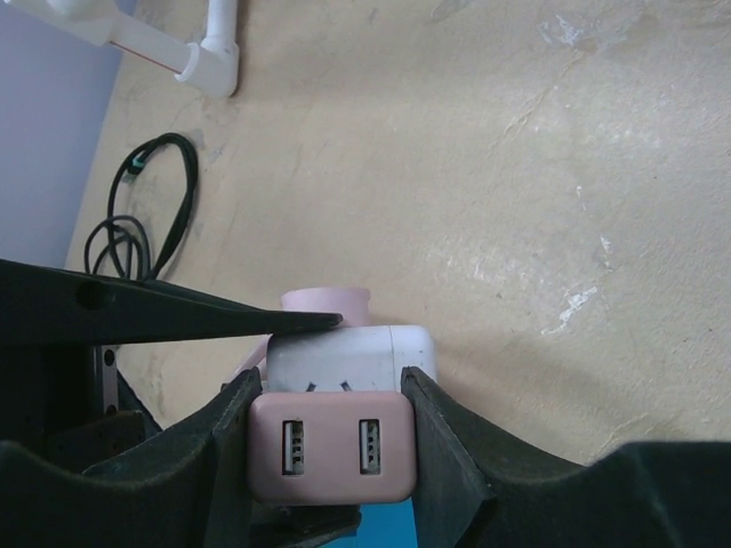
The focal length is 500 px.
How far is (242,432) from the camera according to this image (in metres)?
0.108

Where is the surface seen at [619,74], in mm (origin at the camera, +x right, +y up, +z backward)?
(112, 88, -224)

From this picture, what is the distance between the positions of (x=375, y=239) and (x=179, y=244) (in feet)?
0.801

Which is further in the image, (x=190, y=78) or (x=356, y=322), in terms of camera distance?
(x=190, y=78)

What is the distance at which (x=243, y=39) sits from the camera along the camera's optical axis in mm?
442

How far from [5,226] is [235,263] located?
0.450 metres

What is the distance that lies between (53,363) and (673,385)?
0.218 m

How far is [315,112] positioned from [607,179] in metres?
0.213

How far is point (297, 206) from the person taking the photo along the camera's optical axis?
1.173 ft

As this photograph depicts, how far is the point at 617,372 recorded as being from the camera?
0.206m

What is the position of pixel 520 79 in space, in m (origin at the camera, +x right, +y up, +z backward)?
(0.078, 0.098, -0.255)

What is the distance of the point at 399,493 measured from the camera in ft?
0.355

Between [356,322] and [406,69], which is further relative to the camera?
[406,69]

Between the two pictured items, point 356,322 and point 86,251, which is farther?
point 86,251

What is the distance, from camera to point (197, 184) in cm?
45.9

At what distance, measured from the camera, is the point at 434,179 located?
28.1 cm

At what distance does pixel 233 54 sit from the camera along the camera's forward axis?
1.396ft

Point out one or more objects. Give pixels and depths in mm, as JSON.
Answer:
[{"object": "pink plug block", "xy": [330, 451], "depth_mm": 109}, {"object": "white cube", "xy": [350, 357], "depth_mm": 165}]
